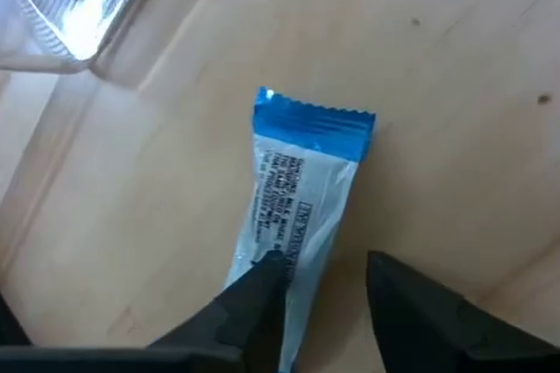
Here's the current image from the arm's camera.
(1) How would you describe where the blue-and-white bar @ x=300, y=208 is, relative to the fingers, on all three gripper axes? (in cm)
Solution: left by 0.8 cm; up by 2.0 cm; back by 0.6 cm
